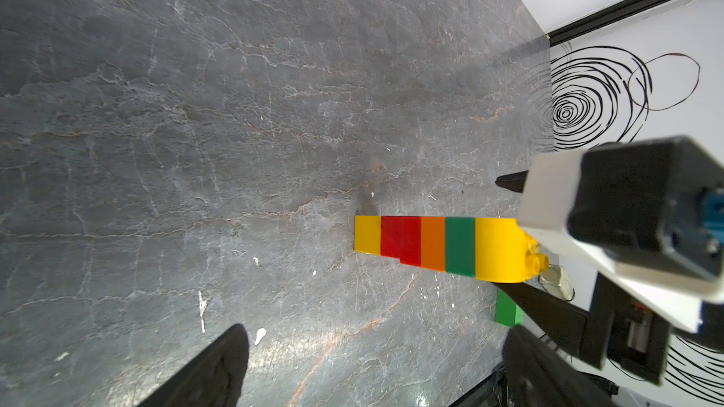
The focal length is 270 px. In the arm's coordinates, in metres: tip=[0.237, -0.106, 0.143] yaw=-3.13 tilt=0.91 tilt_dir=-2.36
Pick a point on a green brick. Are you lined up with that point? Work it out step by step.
Green brick: pixel (459, 226)
Spot straight below the gripper: (253, 273)
Offset right in the image ≈ 0.073 m
Offset up in the image ≈ 0.033 m
Image right, in the arm's axes = (cos(yaw), sin(yaw)) = (cos(-3.13), sin(-3.13)) = (-1.000, -0.012)
Image up, in the arm's axes = (-sin(yaw), cos(yaw)) = (0.012, -1.000)
Move = offset right × image right + offset up × image up = 0.073 × (-1.000, -0.012) + 0.033 × (0.012, -1.000) = (-0.073, -0.034) m
Goal = tip + move = (0.237, -0.106) + (-0.073, -0.034) = (0.164, -0.140) m
Distance to move = √((-0.073)² + (-0.034)²) = 0.081 m
Lined up (within 0.02 m)? 0.081 ≥ 0.02, so no
